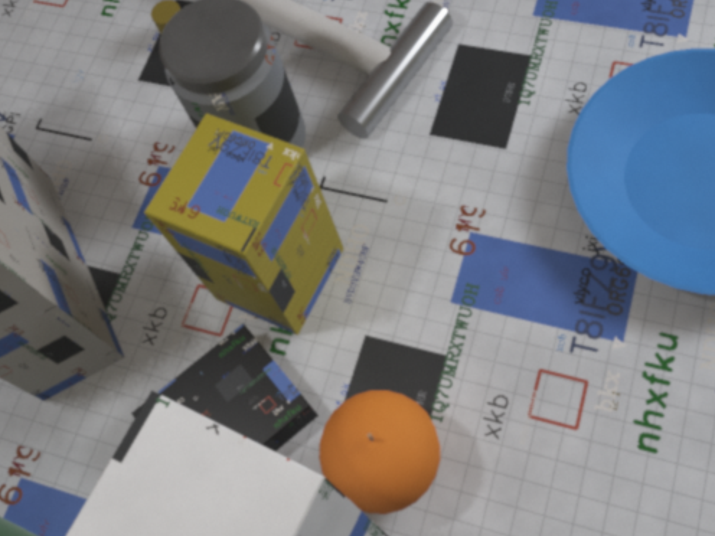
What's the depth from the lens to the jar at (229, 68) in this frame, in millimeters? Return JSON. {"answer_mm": 504}
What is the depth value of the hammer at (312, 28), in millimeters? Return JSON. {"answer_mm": 628}
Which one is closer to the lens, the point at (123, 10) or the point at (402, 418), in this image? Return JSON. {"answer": "point at (402, 418)"}
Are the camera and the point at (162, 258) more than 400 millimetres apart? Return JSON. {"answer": true}
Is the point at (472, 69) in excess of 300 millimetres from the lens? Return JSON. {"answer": true}
